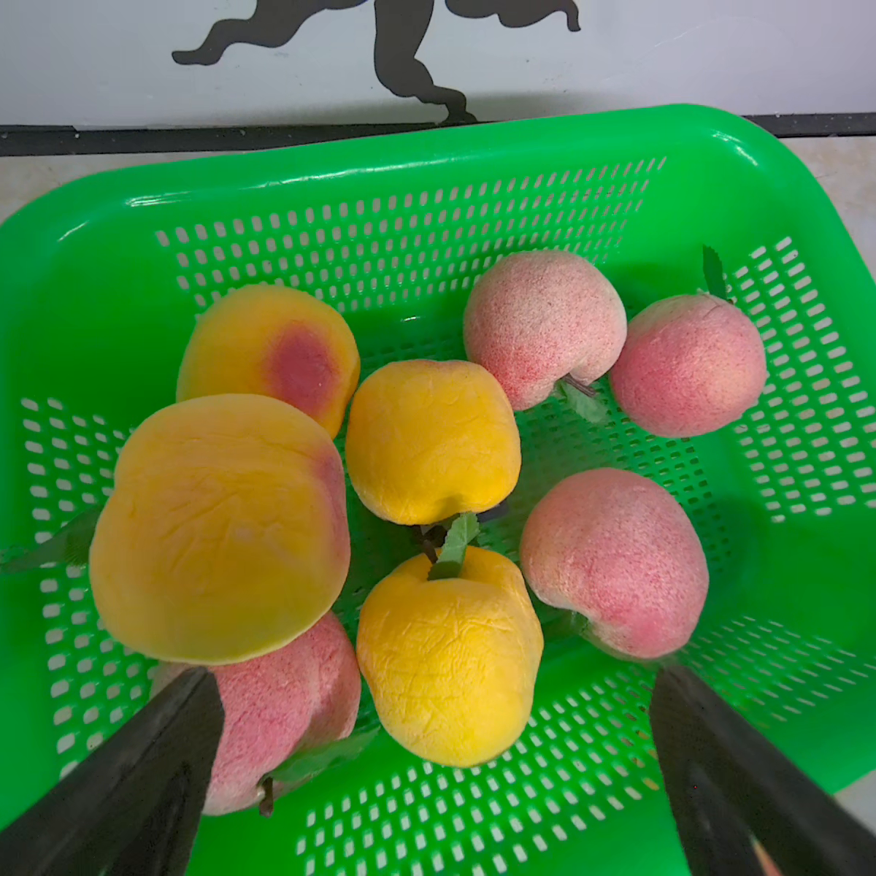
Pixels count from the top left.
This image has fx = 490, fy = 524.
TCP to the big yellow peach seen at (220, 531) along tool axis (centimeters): 3.6
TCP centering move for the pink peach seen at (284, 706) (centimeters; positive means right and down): (-4.7, 6.1)
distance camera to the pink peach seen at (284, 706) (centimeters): 16.0
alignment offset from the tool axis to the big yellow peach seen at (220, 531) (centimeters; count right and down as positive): (-5.2, -1.0)
